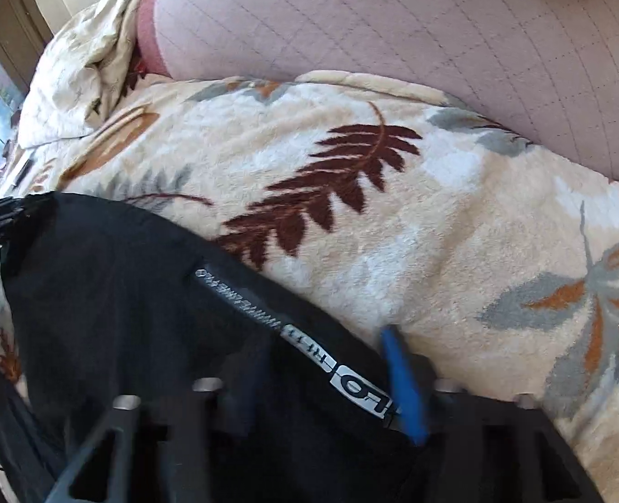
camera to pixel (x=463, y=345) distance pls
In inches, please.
4.4in
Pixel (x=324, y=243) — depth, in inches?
5.7in
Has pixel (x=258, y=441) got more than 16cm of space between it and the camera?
No
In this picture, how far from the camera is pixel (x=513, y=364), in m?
0.101m
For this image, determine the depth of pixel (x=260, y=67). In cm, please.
24.4cm
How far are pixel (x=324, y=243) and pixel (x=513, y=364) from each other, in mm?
116mm
